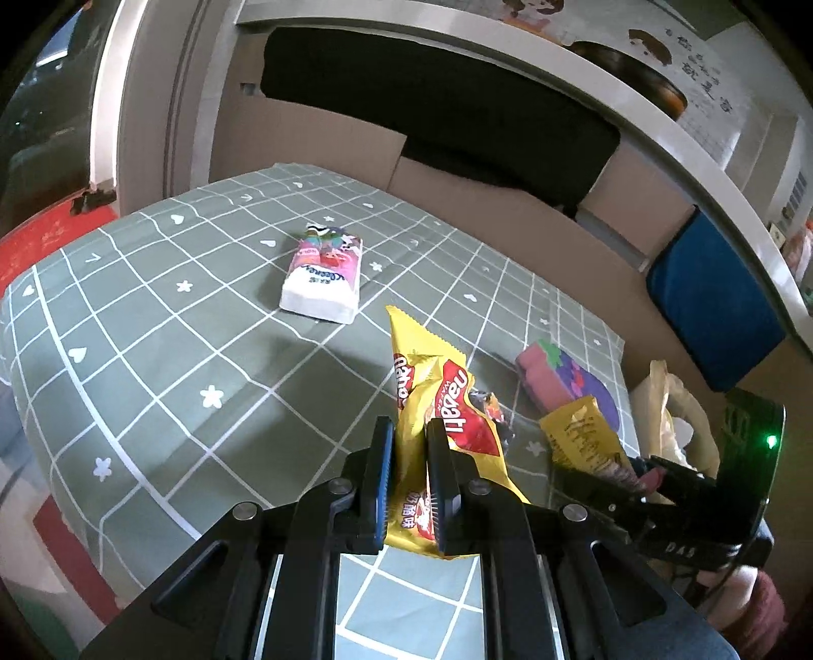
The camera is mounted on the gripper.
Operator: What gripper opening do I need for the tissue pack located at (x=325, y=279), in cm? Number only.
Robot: 5.3
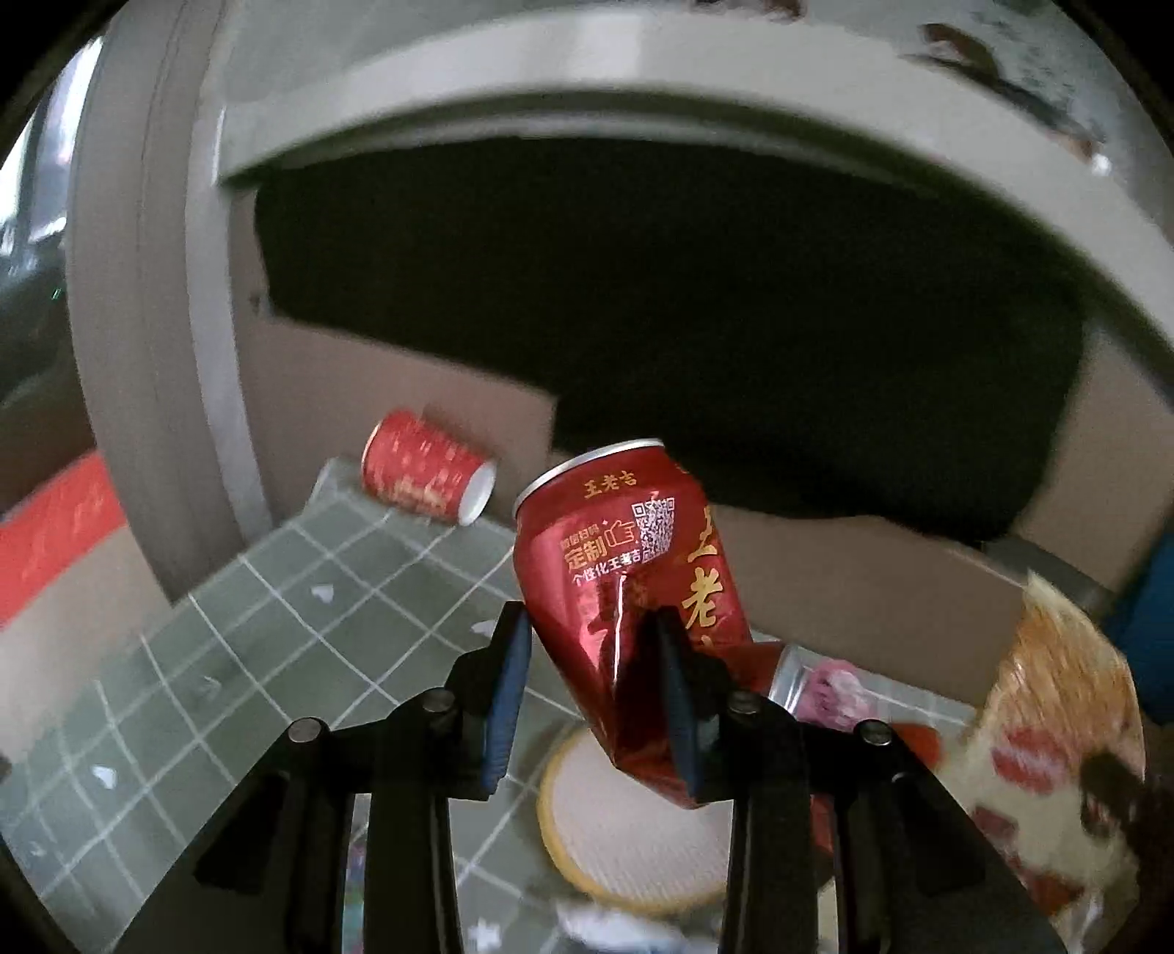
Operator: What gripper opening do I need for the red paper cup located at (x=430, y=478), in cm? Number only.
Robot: 6.5
